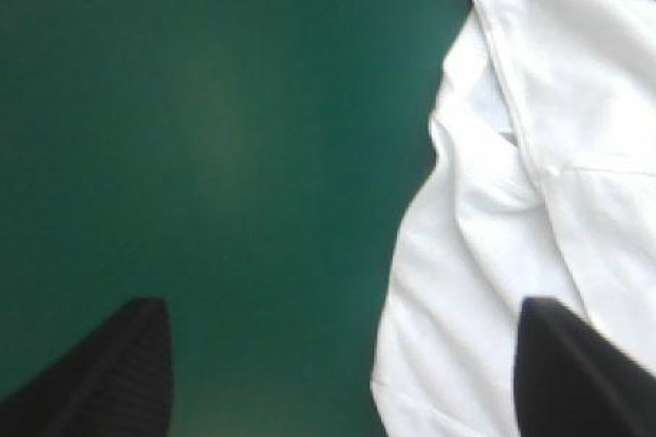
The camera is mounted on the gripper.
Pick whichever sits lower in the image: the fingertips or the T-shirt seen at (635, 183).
the fingertips
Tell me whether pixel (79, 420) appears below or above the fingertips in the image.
below
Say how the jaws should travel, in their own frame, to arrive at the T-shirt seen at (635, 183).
right: 15.7 centimeters, down: 7.4 centimeters, forward: 24.9 centimeters
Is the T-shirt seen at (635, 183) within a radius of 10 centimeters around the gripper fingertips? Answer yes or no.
no
